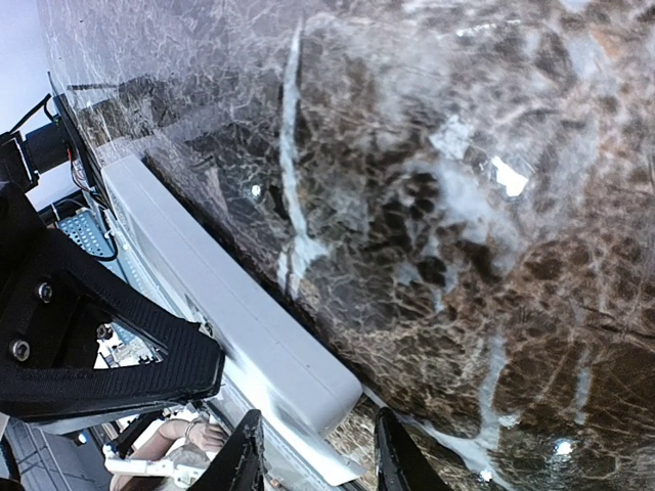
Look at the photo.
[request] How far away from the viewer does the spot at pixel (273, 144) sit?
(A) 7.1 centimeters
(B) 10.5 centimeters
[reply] (A) 7.1 centimeters
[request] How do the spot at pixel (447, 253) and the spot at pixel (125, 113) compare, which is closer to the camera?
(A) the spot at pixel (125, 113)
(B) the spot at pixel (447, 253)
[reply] (B) the spot at pixel (447, 253)
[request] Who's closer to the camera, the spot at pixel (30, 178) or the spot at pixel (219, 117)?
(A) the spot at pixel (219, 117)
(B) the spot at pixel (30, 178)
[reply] (A) the spot at pixel (219, 117)
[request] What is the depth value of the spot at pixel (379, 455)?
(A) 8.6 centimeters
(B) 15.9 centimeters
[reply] (A) 8.6 centimeters
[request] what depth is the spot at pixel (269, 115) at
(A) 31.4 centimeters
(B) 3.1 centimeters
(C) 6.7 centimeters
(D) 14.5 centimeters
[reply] (C) 6.7 centimeters
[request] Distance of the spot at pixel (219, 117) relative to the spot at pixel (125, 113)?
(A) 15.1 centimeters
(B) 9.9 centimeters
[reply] (B) 9.9 centimeters
